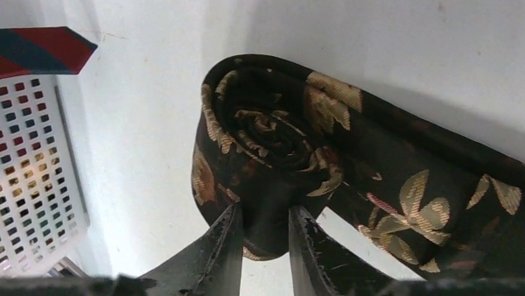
How much further along its pointing direction must the tool tip go to reach the level of the loose roll at <269, 141>, in m? Answer in JSON.
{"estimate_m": 0.020}
is it lined up with the loose roll at <269, 141> within 0.009 metres or not
Answer in JSON.
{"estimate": false}
